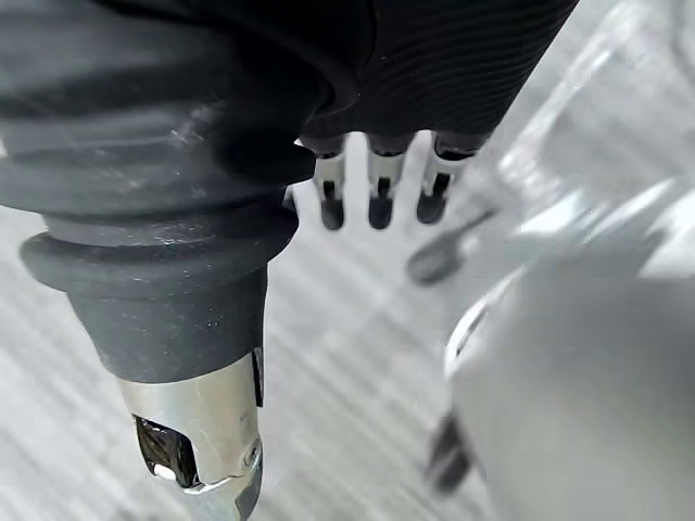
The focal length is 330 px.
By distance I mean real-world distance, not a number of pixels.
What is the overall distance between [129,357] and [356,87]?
7.3 cm

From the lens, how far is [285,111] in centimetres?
5.5

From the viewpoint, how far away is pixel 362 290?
1.868ft

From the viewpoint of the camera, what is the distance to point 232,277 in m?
0.07

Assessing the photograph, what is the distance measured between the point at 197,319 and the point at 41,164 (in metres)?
0.04

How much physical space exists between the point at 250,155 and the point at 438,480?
685mm

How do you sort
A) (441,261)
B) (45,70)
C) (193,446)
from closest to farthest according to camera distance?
(45,70) → (193,446) → (441,261)

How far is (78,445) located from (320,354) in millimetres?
574

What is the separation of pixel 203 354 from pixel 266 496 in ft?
2.31

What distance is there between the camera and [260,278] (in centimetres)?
7.7

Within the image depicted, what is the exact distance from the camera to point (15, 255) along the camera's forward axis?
0.65 meters

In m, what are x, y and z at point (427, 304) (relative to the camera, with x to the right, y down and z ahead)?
(0.152, 0.055, 0.558)

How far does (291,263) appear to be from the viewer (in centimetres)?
57.8

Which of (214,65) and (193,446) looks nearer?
(214,65)

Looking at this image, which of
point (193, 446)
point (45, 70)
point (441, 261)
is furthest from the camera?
point (441, 261)

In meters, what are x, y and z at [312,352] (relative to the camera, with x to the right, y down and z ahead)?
(-0.047, 0.144, 0.589)

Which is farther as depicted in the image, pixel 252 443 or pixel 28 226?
pixel 28 226

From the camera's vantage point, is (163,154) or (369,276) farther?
(369,276)

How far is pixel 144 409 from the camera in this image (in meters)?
0.07

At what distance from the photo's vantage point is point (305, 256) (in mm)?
575

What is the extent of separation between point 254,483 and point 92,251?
101 millimetres

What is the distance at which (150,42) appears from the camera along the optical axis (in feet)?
0.13

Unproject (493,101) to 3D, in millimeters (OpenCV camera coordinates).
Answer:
(41, -46, 87)
